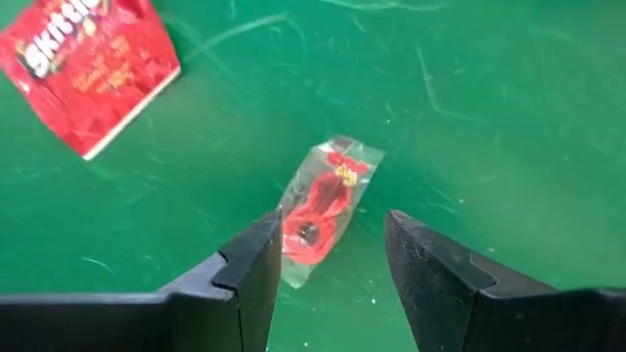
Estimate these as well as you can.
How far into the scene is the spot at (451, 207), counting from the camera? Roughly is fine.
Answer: 6 in
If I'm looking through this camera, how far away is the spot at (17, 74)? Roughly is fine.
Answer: 6 in
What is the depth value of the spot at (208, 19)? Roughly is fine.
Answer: 6 in
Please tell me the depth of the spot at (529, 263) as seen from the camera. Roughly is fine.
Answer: 6 in
